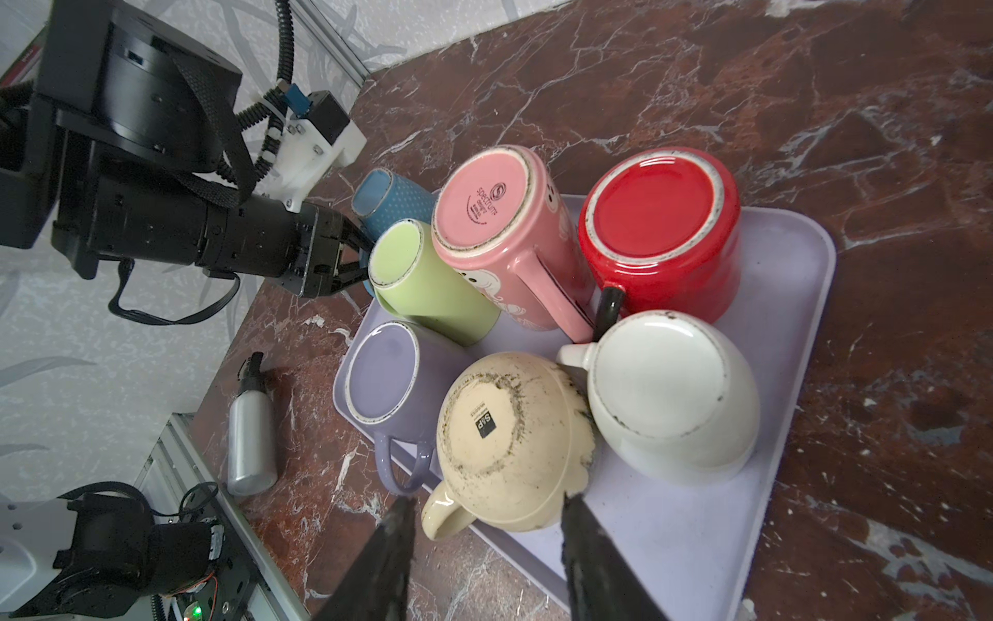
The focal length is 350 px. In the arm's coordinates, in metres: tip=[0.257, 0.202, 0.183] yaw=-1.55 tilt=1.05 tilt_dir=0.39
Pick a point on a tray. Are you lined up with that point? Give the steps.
Tray: pixel (698, 537)
Where the gripper would land if it went straight down: (619, 509)
Error right in the picture ~ 0.042 m
Error up in the picture ~ -0.013 m
Picture right, in the arm's axes = (cos(yaw), sin(yaw)) = (cos(-1.55), sin(-1.55)) = (0.021, -1.000)
Picture up, in the arm's axes = (-sin(yaw), cos(yaw)) = (1.000, 0.021)
Move = error right * picture right + error up * picture up = 0.042 * (0.021, -1.000) + (-0.013) * (1.000, 0.021) = (-0.012, -0.042) m
Goal = tip + move = (0.257, 0.202) + (-0.012, -0.042) = (0.245, 0.160) m
Distance to move = sqrt((-0.012)**2 + (-0.042)**2) = 0.044 m
Lined up (within 0.02 m)? 0.044 >= 0.02, so no
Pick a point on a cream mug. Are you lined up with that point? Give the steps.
Cream mug: pixel (511, 440)
Where the gripper would land if it went straight down: (619, 509)
Error right in the picture ~ -0.030 m
Error up in the picture ~ 0.031 m
Picture right, in the arm's axes = (cos(yaw), sin(yaw)) = (cos(-1.55), sin(-1.55)) = (0.021, -1.000)
Picture up, in the arm's axes = (-sin(yaw), cos(yaw)) = (1.000, 0.021)
Move = error right * picture right + error up * picture up = -0.030 * (0.021, -1.000) + 0.031 * (1.000, 0.021) = (0.030, 0.031) m
Goal = tip + move = (0.257, 0.202) + (0.030, 0.031) = (0.287, 0.233) m
Distance to move = sqrt(0.030**2 + 0.031**2) = 0.043 m
Lined up (within 0.02 m)? 0.043 >= 0.02, so no
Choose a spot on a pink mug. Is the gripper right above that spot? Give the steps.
Pink mug: pixel (499, 231)
Where the gripper would land if it went straight down: (619, 509)
Error right in the picture ~ -0.019 m
Error up in the picture ~ 0.136 m
Picture right, in the arm's axes = (cos(yaw), sin(yaw)) = (cos(-1.55), sin(-1.55)) = (0.021, -1.000)
Picture up, in the arm's axes = (-sin(yaw), cos(yaw)) = (1.000, 0.021)
Move = error right * picture right + error up * picture up = -0.019 * (0.021, -1.000) + 0.136 * (1.000, 0.021) = (0.136, 0.022) m
Goal = tip + move = (0.257, 0.202) + (0.136, 0.022) = (0.393, 0.224) m
Distance to move = sqrt(0.136**2 + 0.022**2) = 0.138 m
Lined up (within 0.02 m)? 0.138 >= 0.02, so no
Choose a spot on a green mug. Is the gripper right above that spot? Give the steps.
Green mug: pixel (430, 280)
Where the gripper would land if it went straight down: (619, 509)
Error right in the picture ~ -0.093 m
Error up in the picture ~ 0.144 m
Picture right, in the arm's axes = (cos(yaw), sin(yaw)) = (cos(-1.55), sin(-1.55)) = (0.021, -1.000)
Picture up, in the arm's axes = (-sin(yaw), cos(yaw)) = (1.000, 0.021)
Move = error right * picture right + error up * picture up = -0.093 * (0.021, -1.000) + 0.144 * (1.000, 0.021) = (0.142, 0.096) m
Goal = tip + move = (0.257, 0.202) + (0.142, 0.096) = (0.399, 0.298) m
Distance to move = sqrt(0.142**2 + 0.096**2) = 0.171 m
Lined up (within 0.02 m)? 0.171 >= 0.02, so no
